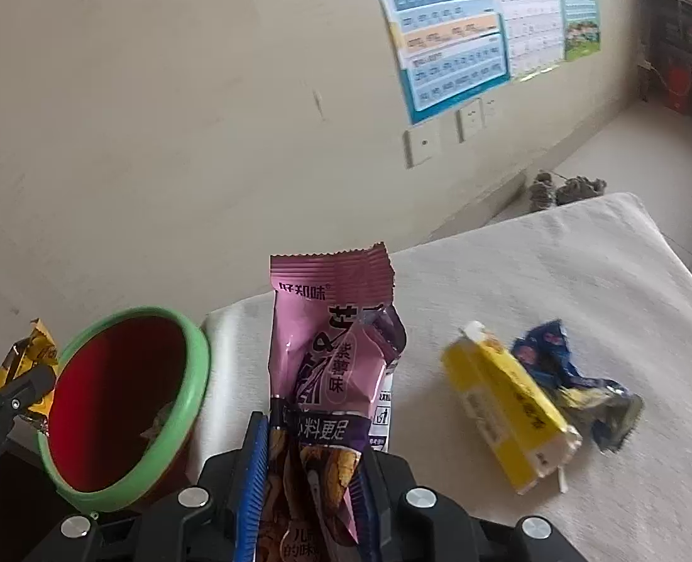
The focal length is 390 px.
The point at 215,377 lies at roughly 33.7 centimeters from the camera.
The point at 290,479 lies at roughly 9.7 centimeters from the camera.
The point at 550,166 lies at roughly 118.5 centimeters from the camera.
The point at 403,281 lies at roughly 38.6 centimeters from the camera.
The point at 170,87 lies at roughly 45.1 centimeters from the camera.
